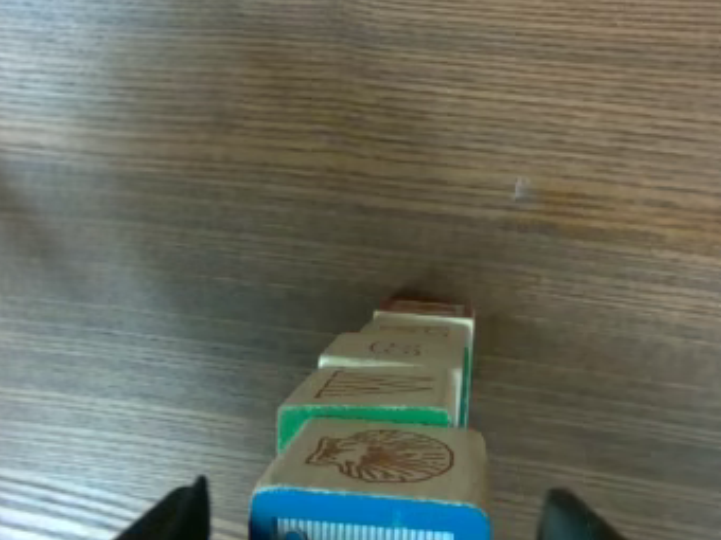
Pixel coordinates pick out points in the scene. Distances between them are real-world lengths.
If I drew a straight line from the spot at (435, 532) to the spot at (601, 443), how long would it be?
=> About 7 inches.
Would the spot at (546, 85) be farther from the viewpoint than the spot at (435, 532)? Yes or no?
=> yes
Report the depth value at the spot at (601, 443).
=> Its depth is about 9 inches.
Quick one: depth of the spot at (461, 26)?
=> Approximately 9 inches.
